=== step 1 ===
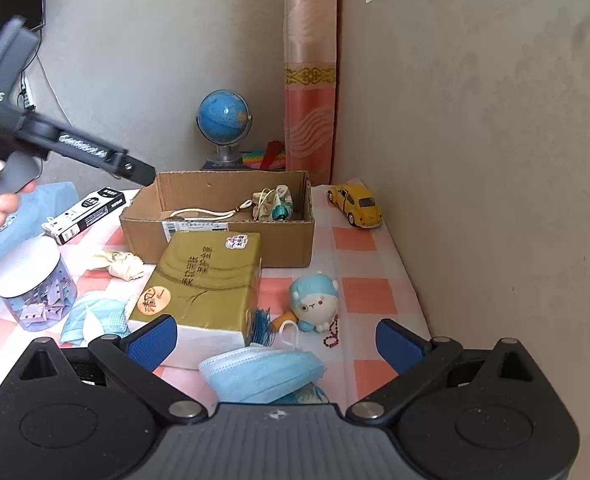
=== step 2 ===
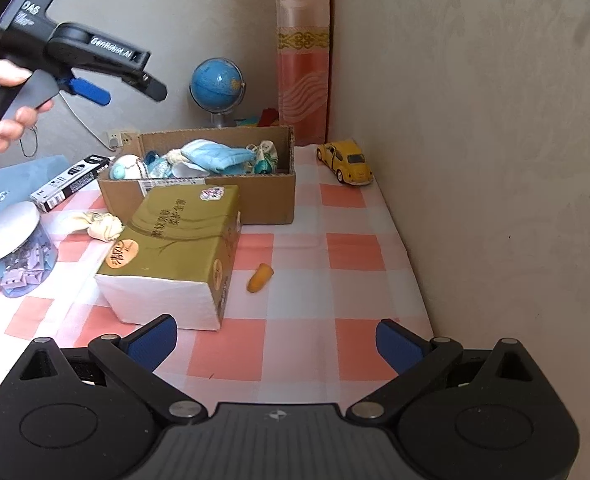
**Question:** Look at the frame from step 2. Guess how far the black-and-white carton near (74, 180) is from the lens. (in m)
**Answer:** 0.408 meters.

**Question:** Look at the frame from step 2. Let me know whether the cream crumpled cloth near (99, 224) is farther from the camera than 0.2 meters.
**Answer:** Yes.

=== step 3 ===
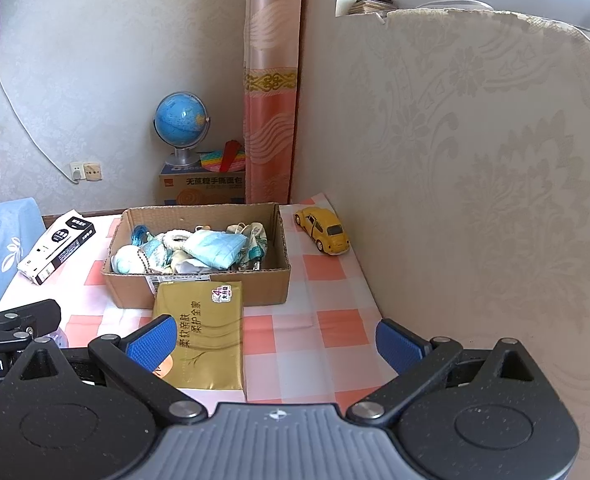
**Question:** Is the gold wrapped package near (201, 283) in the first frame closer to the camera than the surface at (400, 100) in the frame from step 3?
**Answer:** Yes.

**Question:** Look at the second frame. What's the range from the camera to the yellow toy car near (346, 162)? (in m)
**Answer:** 0.411 meters.

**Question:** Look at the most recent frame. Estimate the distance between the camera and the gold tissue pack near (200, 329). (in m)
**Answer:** 0.275 meters.

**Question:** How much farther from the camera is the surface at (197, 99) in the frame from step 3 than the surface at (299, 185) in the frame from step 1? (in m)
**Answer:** 0.572 meters.

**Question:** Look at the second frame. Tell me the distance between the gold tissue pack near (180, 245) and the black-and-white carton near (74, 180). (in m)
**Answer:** 0.347 meters.

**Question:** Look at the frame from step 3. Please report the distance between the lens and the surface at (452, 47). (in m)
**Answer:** 0.213 meters.

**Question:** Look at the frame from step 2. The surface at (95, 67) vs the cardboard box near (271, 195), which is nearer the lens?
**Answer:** The surface at (95, 67).

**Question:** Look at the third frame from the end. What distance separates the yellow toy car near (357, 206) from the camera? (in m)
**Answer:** 0.436 meters.

